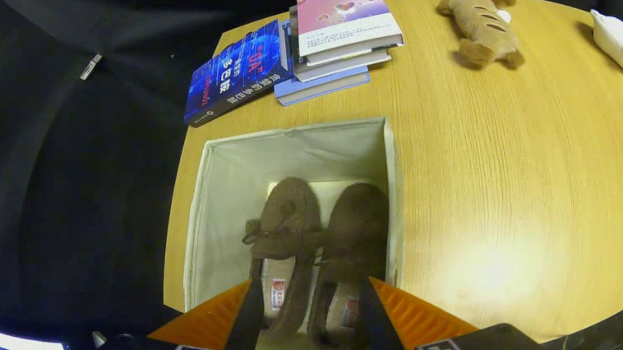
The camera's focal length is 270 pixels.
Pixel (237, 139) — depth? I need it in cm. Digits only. 26.0
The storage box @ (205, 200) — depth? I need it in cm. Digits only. 26.6
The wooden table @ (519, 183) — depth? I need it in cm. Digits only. 29.2
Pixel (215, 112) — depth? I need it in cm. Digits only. 51.3
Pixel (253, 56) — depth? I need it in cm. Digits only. 46.2
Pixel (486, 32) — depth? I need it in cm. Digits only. 30.7
